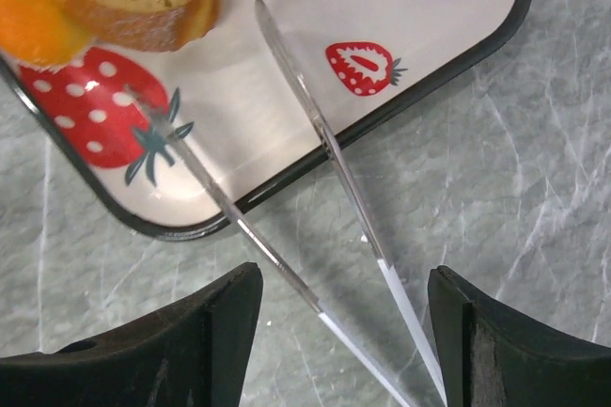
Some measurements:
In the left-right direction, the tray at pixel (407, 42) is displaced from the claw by 0.031 m to the right.
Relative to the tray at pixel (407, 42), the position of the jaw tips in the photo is lower.
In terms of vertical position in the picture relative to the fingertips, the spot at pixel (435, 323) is further down.
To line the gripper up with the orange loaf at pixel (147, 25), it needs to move 0.087 m to the left.
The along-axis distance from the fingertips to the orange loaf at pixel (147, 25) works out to 0.095 m.
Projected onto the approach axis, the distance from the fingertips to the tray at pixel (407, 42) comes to 0.144 m.
